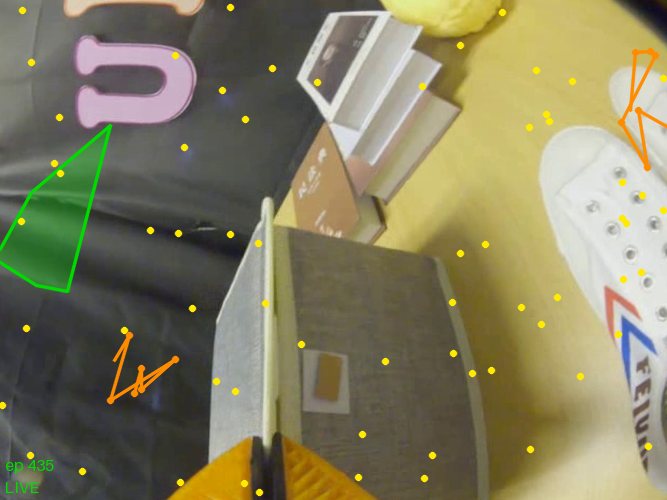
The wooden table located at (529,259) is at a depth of 24.5 centimeters.
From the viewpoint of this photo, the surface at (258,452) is 11.4 centimeters away.
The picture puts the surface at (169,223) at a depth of 103.8 centimeters.
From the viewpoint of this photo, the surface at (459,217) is 32.9 centimeters away.
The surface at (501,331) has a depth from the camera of 24.9 centimeters.
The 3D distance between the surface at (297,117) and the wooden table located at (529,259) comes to 75.1 centimeters.
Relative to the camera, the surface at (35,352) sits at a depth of 66.0 centimeters.
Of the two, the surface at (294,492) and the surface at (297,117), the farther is the surface at (297,117).
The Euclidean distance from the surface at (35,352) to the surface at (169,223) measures 61.6 centimeters.
